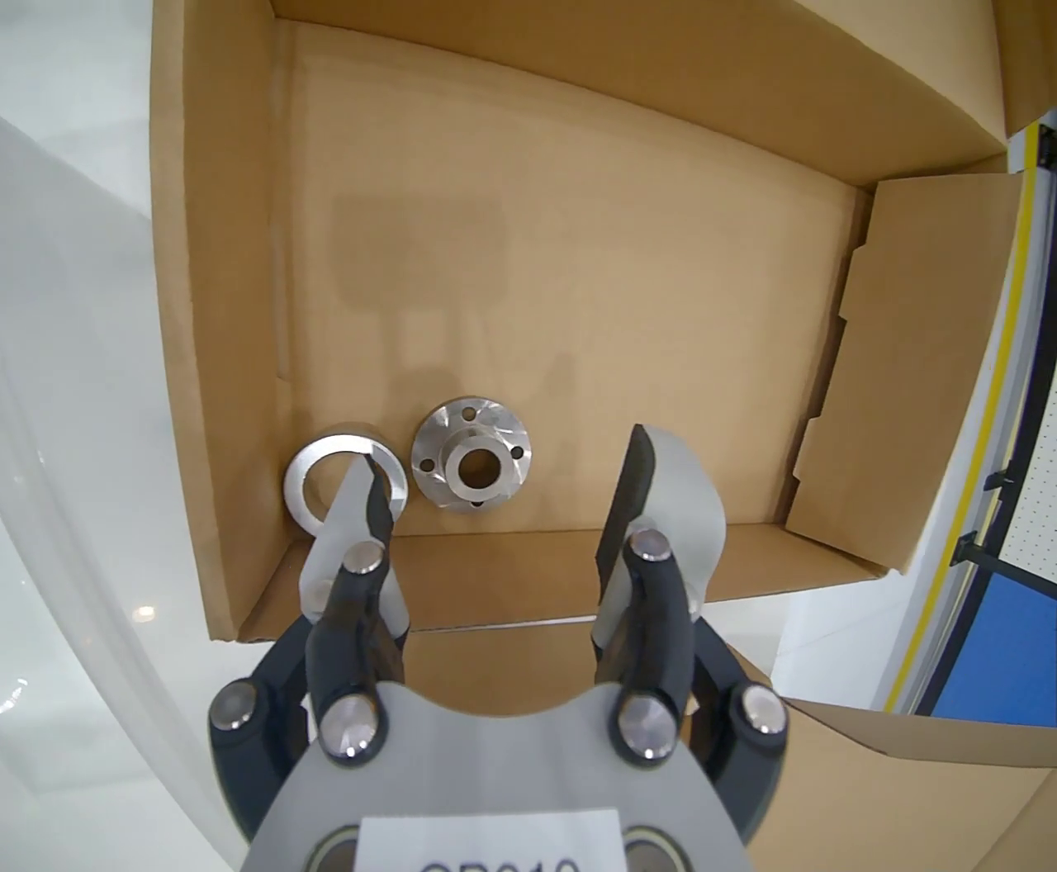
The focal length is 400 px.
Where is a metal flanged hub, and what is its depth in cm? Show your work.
Position in the image: (471, 452)
Edges: (412, 454), (530, 454)
Size in pixels = 530 − 412 = 118 px
Physical size ≈ 5.4 cm
Depth = focal length × physical size / size in pixels = 400 × 5.4 / 118 = 18.3 cm
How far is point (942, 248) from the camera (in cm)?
18.0
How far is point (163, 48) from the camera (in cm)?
7.6
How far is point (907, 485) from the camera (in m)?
0.201
